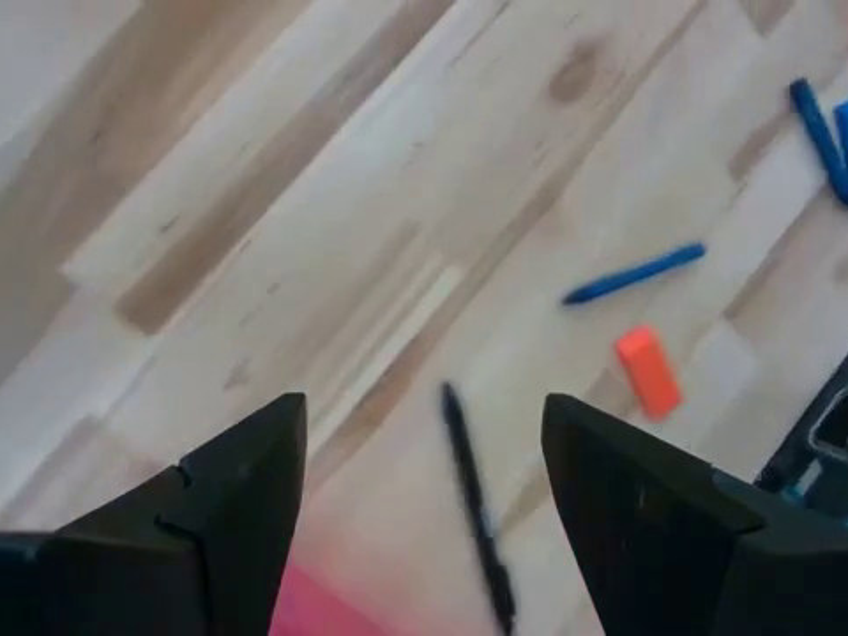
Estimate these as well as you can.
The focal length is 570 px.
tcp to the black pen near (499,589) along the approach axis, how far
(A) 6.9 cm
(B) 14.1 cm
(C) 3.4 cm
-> (B)
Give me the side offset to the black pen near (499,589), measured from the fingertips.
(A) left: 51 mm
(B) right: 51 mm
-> (B)
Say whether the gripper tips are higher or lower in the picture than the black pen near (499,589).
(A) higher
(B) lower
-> (A)
